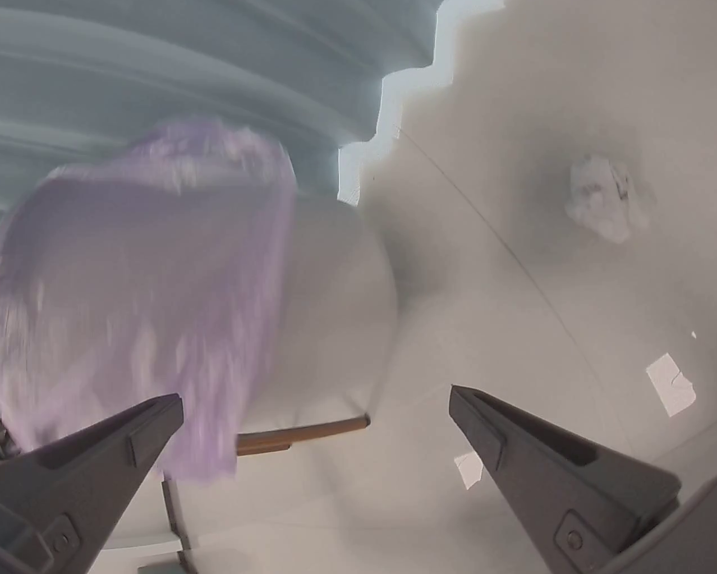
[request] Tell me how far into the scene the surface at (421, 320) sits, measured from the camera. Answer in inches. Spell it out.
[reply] twenty-one inches
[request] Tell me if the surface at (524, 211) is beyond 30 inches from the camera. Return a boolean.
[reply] false
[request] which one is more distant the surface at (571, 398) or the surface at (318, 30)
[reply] the surface at (318, 30)
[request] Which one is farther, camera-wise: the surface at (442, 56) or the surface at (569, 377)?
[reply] the surface at (442, 56)
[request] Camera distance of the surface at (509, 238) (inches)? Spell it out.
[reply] sixteen inches
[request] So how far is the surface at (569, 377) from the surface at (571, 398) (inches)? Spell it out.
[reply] one inch
